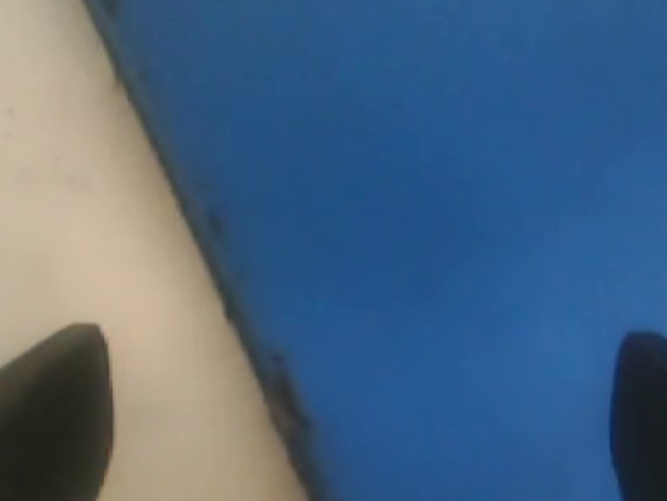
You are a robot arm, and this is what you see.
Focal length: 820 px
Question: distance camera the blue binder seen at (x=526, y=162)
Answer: That's 162 millimeters.

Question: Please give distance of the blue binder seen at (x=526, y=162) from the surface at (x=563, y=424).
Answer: Somewhere around 51 millimeters.

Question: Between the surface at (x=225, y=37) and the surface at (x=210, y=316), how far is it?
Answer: Close to 48 millimeters.

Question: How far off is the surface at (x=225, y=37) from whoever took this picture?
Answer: Roughly 144 millimeters.

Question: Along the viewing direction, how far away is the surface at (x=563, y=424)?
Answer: Roughly 156 millimeters.

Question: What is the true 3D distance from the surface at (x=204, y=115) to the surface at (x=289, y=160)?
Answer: approx 16 millimeters

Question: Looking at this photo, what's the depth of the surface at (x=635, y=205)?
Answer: It's about 169 millimeters away.

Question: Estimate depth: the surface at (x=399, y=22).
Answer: About 156 millimeters from the camera.

